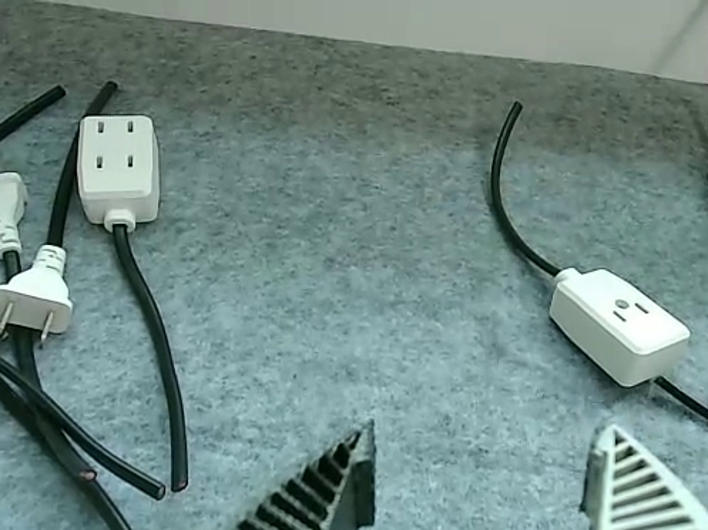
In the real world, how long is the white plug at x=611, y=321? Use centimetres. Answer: Approximately 5.6 centimeters.
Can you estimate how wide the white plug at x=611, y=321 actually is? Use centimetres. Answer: Approximately 3.4 centimeters.
